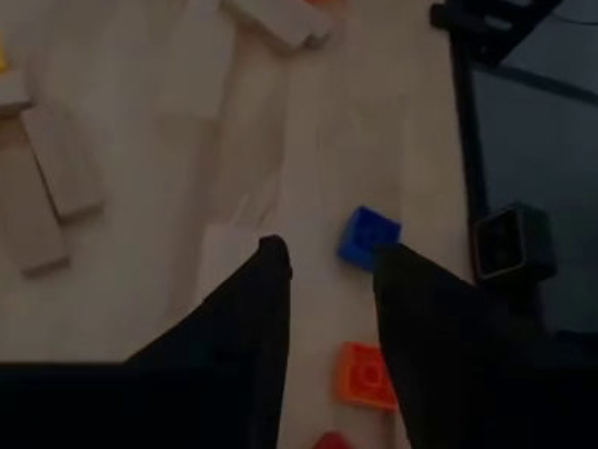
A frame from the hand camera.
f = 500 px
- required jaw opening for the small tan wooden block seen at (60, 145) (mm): 30
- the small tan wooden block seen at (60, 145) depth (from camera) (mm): 302
